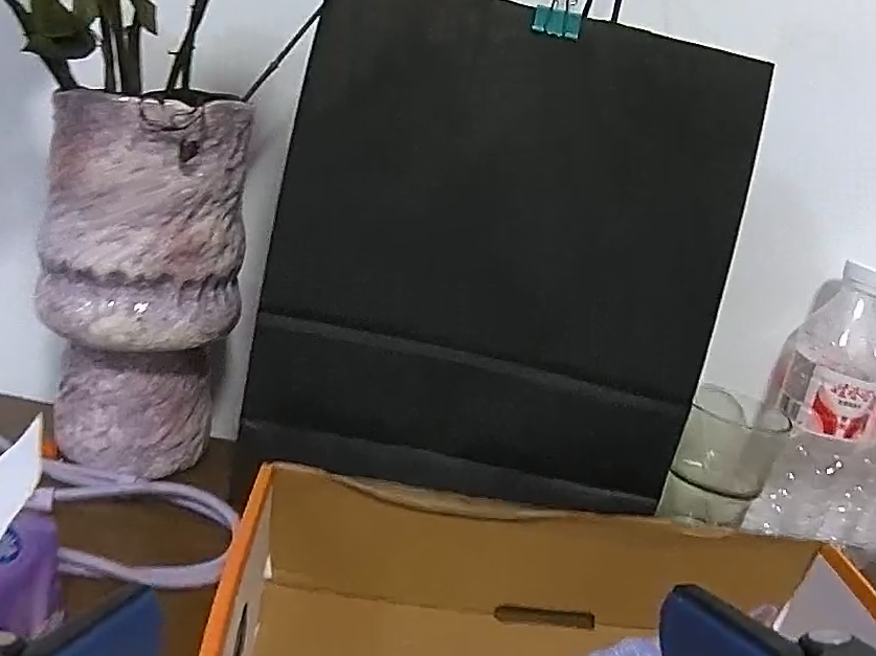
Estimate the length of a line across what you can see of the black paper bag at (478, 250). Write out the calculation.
True size ≈ 25.3 cm
Opposite edges: (277, 207), (718, 302)
Size in pixels = √((718 − 277)² + (302 − 207)²) = 451 px
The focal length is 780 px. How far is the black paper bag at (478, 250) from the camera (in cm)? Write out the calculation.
Distance = focal length × true size ÷ size in pixels = 780 × 25.3 ÷ 451 = 43.8 cm
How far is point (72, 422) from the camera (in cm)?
48.1
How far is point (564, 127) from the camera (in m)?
0.408
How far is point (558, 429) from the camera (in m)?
0.454
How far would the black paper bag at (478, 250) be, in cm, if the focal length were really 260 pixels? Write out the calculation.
Distance = focal length × true size ÷ size in pixels = 260 × 25.3 ÷ 451 = 14.6 cm
